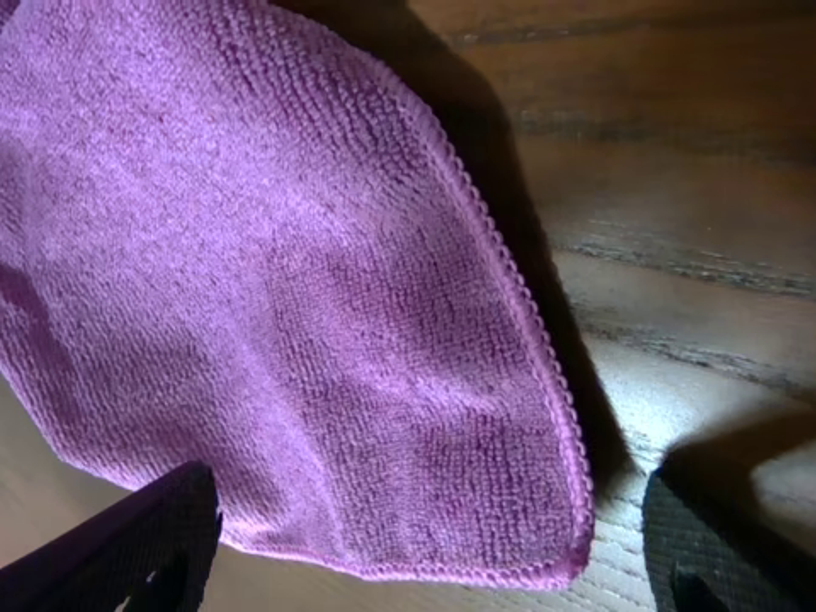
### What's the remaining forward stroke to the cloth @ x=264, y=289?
2.1 inches.

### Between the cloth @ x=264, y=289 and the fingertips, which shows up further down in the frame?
The fingertips.

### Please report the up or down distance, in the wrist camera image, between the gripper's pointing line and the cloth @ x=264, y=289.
Up: 0.7 inches.

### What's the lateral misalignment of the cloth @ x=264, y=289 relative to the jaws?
Left: 1.6 inches.

